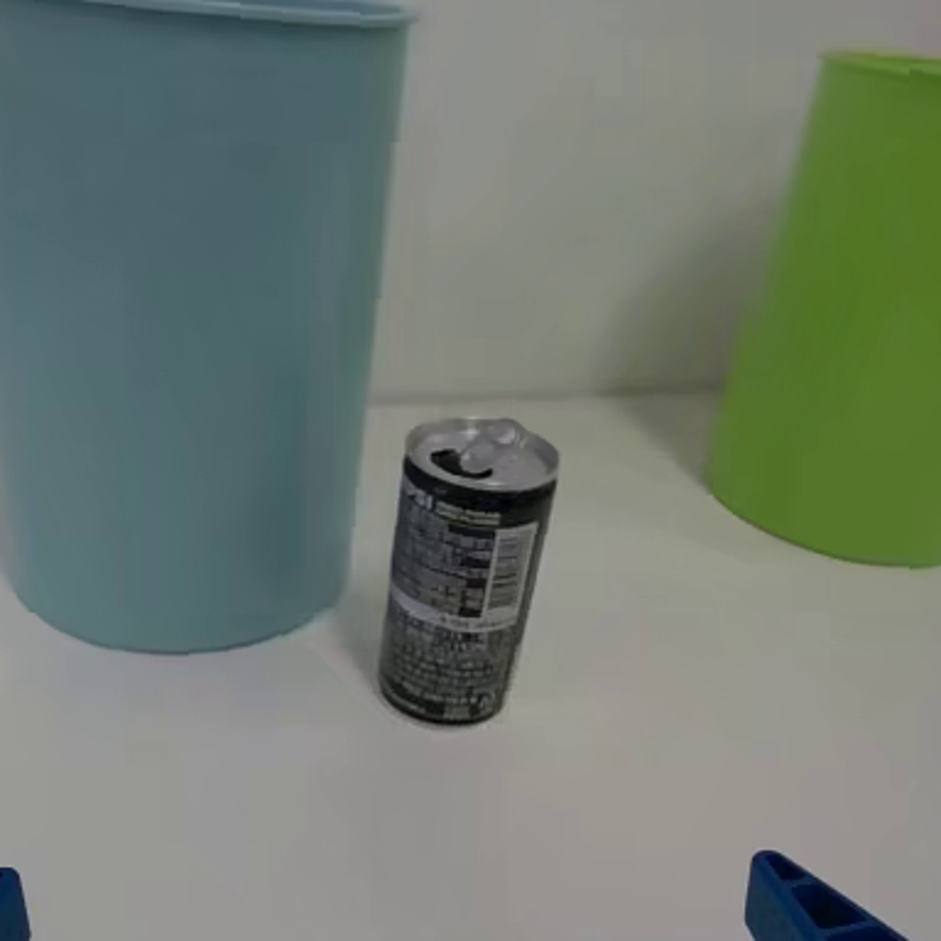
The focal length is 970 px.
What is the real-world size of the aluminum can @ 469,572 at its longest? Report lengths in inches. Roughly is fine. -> around 4 inches
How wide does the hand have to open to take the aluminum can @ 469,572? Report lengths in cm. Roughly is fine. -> around 5 centimeters
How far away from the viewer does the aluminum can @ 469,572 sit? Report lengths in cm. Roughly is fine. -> around 32 centimeters
